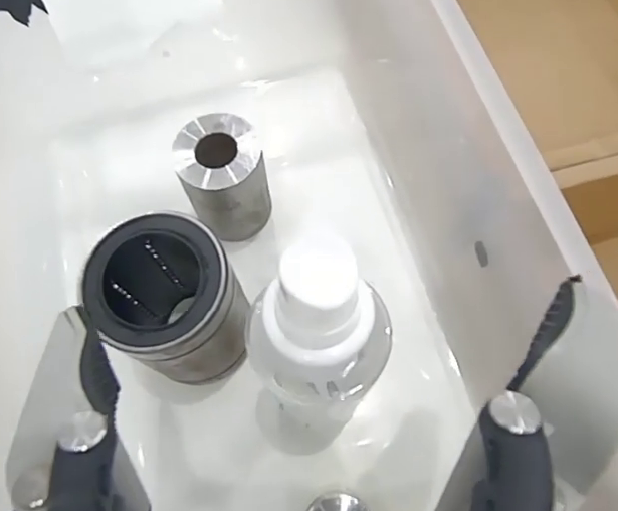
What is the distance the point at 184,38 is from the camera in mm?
241

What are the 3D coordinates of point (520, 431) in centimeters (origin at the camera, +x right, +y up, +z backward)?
(3.6, -3.0, -7.9)

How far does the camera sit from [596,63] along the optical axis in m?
0.274

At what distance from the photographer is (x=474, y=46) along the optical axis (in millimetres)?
158

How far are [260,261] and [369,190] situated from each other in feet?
0.219

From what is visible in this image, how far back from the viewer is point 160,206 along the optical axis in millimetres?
250

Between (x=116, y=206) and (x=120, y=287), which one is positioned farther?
(x=116, y=206)

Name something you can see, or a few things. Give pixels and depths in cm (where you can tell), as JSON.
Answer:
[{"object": "white-capped fitting", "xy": [319, 329]}, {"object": "steel bushing", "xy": [218, 175], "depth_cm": 19.7}, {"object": "dark sleeve", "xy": [160, 308], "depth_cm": 21.1}]

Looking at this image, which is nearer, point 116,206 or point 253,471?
point 253,471

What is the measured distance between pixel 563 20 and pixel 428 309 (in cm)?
20.3

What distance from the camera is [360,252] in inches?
9.36

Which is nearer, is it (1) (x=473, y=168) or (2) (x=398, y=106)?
(1) (x=473, y=168)

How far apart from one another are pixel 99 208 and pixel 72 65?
0.068 metres

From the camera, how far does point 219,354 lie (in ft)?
0.603

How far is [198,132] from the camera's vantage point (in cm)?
20.7

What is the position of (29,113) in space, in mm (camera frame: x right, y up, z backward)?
(-143, 73, -250)

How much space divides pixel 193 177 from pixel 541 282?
13.5 cm

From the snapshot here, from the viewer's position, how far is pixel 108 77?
24.6cm
